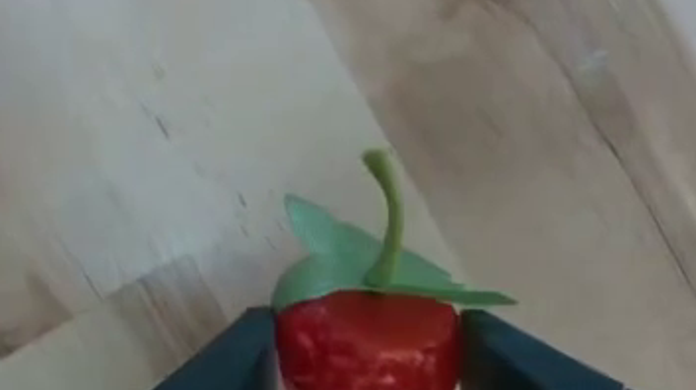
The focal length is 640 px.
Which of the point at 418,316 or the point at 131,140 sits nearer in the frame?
the point at 418,316

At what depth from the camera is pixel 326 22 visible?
126mm

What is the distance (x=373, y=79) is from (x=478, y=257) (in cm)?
4.0

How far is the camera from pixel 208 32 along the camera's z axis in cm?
12.5

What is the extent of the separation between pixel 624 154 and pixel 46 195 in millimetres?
113

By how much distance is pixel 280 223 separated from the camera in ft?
0.408

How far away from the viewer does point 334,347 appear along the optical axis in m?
0.096

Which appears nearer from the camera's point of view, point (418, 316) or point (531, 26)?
point (418, 316)

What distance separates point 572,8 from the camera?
128 millimetres

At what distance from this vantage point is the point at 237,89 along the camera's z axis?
4.93 inches

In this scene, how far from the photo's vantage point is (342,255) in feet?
0.380

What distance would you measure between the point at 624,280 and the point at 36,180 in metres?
0.117

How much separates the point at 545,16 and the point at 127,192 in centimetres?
8.8

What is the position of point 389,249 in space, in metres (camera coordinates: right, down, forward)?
(0.007, 0.010, 0.114)

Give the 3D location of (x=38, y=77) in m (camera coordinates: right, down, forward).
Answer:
(-0.061, -0.023, 0.124)

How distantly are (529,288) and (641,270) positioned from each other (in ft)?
0.073

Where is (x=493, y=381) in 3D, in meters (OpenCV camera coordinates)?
(0.020, 0.026, 0.089)

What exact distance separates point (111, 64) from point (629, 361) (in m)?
0.117

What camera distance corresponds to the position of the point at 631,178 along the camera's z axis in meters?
0.127

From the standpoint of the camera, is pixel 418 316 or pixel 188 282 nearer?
pixel 418 316

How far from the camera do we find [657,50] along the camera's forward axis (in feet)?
0.420
